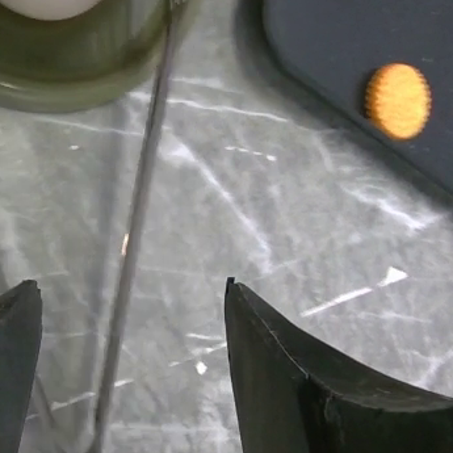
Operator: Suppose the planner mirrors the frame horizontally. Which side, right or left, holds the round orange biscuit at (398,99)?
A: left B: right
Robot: A
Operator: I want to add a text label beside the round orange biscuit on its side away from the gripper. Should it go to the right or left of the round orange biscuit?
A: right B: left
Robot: A
